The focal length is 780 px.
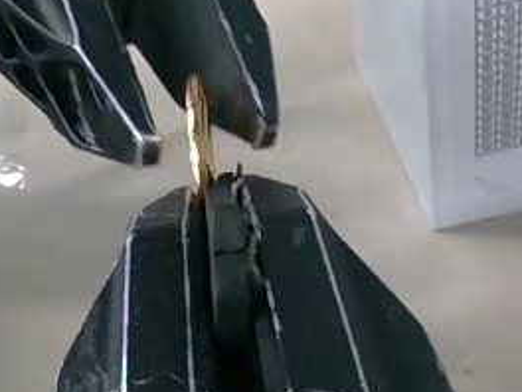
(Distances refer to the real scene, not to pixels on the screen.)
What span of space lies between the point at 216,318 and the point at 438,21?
0.20 metres

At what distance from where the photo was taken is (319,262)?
75 millimetres

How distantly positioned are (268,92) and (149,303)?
0.06 meters

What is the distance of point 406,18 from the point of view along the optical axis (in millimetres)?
274

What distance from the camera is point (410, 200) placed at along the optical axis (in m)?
0.32

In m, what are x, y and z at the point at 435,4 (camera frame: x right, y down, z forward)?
(0.053, -0.059, 0.251)

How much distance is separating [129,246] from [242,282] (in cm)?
1.2

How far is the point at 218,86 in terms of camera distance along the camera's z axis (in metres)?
0.13

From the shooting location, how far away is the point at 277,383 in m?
0.07

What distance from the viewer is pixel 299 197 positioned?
8.6cm

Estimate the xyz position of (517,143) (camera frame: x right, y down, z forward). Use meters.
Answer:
(0.087, -0.018, 0.285)

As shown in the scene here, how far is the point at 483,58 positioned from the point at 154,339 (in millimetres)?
219

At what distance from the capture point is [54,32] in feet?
0.41

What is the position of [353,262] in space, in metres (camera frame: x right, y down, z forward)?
(0.008, 0.006, 0.076)

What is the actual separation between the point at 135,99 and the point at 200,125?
11mm

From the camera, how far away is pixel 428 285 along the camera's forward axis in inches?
11.62

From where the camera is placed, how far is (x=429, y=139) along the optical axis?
28.2 centimetres
